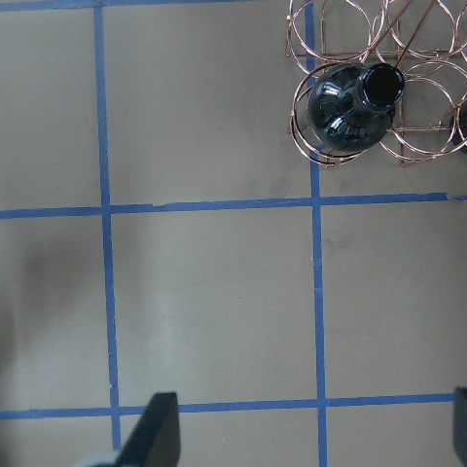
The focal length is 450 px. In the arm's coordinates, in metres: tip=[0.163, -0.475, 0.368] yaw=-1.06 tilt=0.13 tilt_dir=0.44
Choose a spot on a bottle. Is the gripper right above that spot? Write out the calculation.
Bottle: pixel (356, 125)
Going straight down, the gripper lands at: (288, 289)
Error right in the image: about 0.050 m
Error up in the image: about 0.143 m
Image right, in the arm's axes = (cos(yaw), sin(yaw)) = (cos(-1.06), sin(-1.06)) = (0.489, -0.872)
Image up, in the arm's axes = (-sin(yaw), cos(yaw)) = (0.872, 0.489)
Move = error right * image right + error up * image up = 0.050 * (0.489, -0.872) + 0.143 * (0.872, 0.489) = (0.149, 0.026) m
Goal = tip + move = (0.163, -0.475) + (0.149, 0.026) = (0.312, -0.449) m
Distance to move = sqrt(0.149^2 + 0.026^2) = 0.151 m
Lined up (within 0.02 m)? 0.151 >= 0.02, so no
